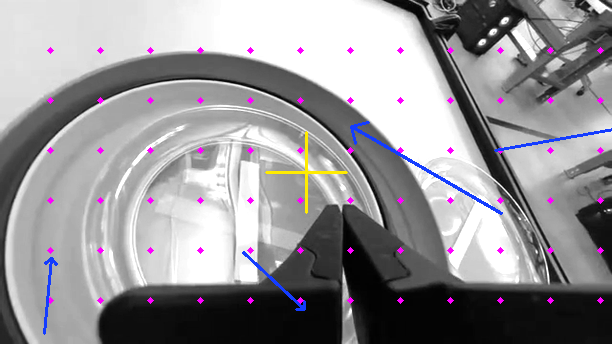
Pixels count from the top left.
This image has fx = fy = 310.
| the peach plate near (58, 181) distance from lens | 13.7 cm. |
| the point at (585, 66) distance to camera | 276.3 cm. |
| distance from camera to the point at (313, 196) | 20.4 cm. |
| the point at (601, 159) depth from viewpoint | 238.6 cm. |
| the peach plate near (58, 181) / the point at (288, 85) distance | 15.4 cm. |
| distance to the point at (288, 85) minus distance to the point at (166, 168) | 6.4 cm. |
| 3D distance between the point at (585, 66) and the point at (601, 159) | 95.1 cm. |
